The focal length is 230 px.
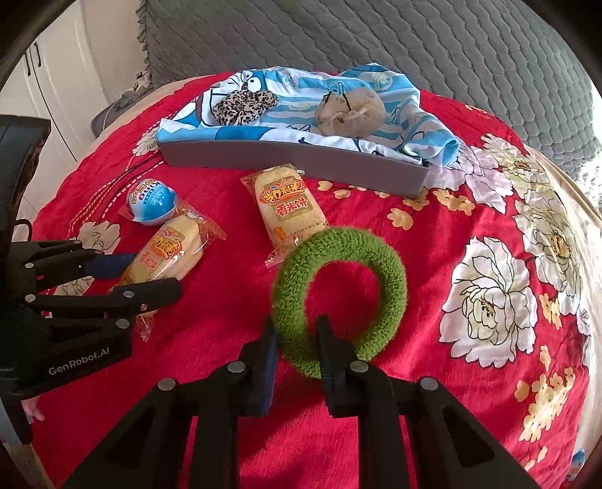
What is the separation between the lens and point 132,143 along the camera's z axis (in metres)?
0.275

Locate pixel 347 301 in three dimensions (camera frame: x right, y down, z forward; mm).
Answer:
(31, 25, 144)

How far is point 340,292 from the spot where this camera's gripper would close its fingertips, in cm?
3.6

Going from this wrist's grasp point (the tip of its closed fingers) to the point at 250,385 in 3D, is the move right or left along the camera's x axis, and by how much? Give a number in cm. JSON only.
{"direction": "left", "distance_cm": 1.8}

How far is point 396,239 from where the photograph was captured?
165 mm

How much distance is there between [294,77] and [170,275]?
360 millimetres

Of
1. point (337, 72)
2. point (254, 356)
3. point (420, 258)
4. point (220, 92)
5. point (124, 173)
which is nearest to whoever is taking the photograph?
point (254, 356)

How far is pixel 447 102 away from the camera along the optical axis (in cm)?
29.6

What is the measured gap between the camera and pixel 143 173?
24.1 cm

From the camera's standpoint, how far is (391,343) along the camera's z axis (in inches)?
4.59

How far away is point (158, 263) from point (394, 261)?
0.491ft

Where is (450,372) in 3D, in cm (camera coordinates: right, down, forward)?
(9.6, 7.0, 11.1)

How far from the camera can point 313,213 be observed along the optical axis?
15.4 cm

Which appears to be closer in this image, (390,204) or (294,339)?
(294,339)

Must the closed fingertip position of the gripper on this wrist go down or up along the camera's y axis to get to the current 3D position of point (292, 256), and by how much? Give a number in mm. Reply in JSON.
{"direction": "up", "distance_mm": 39}

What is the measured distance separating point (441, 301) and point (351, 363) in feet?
0.284

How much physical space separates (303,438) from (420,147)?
0.214 meters

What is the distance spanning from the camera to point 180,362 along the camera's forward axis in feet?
0.422

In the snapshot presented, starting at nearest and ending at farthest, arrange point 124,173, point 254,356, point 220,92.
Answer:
point 254,356 → point 124,173 → point 220,92

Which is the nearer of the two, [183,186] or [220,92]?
[183,186]

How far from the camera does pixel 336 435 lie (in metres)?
0.101

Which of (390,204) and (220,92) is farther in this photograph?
(220,92)

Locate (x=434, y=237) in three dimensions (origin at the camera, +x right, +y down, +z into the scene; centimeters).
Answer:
(10.0, -1.8, 15.0)

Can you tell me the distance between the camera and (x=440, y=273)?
13.1cm

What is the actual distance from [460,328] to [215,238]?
191 mm

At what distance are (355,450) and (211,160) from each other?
0.286m

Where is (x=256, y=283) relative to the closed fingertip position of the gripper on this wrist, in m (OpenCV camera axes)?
(-0.031, -0.022, 0.026)
